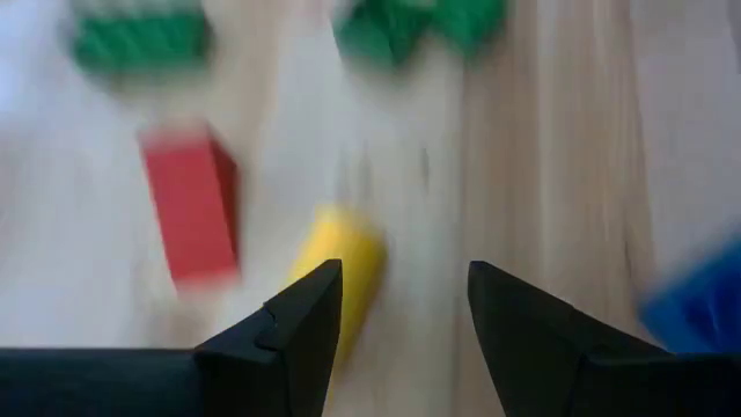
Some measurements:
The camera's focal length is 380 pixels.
If the photo were rotated 90 degrees clockwise, which would be further left: the red block seen at (191, 168) or the yellow block seen at (345, 239)?
the yellow block
In the camera image, the yellow block seen at (345, 239) is present on which side of the red block seen at (191, 168): left or right?
right
If the arm adds an item to the left end of the row formed by the red block seen at (191, 168) and the yellow block seen at (345, 239), which one does it go next to, the yellow block seen at (345, 239) or the red block seen at (191, 168)?
the red block
